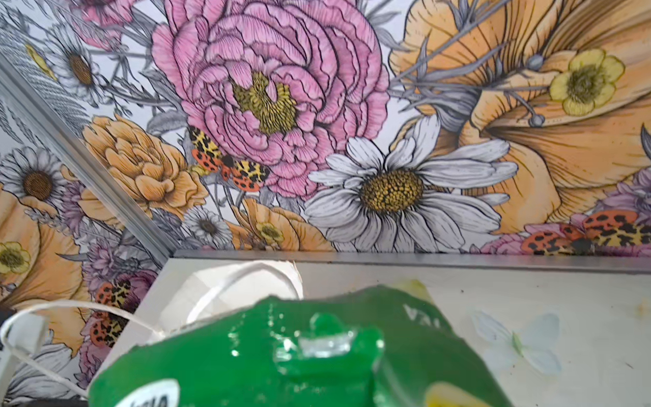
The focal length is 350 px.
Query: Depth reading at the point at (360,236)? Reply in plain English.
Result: That's 656mm.
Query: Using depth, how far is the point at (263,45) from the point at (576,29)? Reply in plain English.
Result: Estimated: 335mm.
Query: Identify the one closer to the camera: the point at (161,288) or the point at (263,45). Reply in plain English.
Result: The point at (263,45), I think.
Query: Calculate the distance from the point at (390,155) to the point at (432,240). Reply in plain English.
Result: About 180mm apart.
